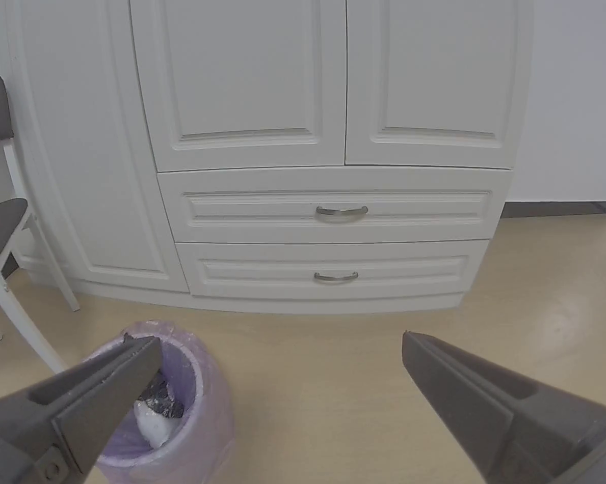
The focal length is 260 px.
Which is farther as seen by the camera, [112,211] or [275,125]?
[112,211]

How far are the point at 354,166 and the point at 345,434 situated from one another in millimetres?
553

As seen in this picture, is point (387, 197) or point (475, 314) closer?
point (387, 197)

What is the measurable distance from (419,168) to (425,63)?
0.203 meters

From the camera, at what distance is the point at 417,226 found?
0.581m

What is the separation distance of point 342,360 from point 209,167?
0.555 metres

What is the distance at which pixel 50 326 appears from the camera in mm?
627

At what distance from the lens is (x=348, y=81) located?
0.414 metres

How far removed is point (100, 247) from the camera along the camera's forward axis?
24.79 inches

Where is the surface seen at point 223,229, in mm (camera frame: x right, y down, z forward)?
(-181, -27, 586)

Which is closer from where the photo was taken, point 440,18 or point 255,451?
point 440,18

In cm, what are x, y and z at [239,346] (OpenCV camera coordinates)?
(-16.4, 28.1, 67.5)

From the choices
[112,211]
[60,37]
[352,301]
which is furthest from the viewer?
[352,301]

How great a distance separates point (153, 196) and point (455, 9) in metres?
0.728

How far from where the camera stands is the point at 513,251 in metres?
0.975

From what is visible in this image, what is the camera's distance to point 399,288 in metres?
0.695

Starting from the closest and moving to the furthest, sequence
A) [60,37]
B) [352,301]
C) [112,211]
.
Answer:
[60,37]
[112,211]
[352,301]

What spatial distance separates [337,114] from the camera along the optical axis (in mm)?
449

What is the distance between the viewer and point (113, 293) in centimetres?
74.6

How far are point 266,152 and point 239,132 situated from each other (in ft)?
0.218

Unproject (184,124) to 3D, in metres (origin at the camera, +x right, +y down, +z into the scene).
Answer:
(-0.229, -0.226, 0.450)

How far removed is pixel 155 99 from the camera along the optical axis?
0.417 metres

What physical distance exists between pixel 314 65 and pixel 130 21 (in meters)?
0.367
